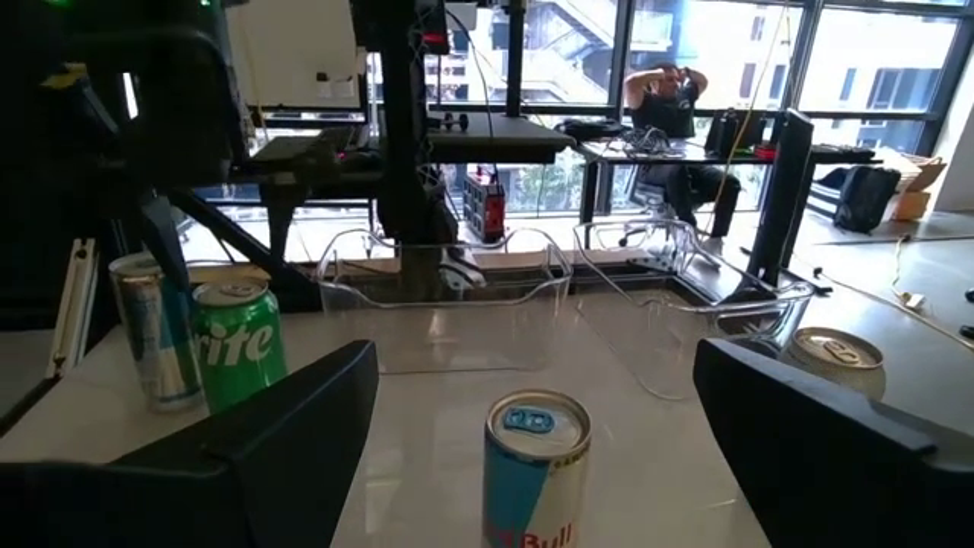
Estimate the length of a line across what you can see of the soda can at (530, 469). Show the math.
Real span ≈ 5.0 cm
Endpoints: (485, 467), (587, 472)
Apparent span = √((587 − 485)² + (472 − 467)²) = 102 px
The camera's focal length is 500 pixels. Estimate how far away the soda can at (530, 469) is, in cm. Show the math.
Distance from the camera = focal length × real span ÷ apparent span = 500 × 5.0 ÷ 102 = 24.5 cm
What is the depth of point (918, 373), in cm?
236.7
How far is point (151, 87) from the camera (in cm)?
29.8
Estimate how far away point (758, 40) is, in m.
4.01
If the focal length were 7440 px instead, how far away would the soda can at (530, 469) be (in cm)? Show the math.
Distance from the camera = focal length × real span ÷ apparent span = 7440 × 5.0 ÷ 102 = 364.7 cm
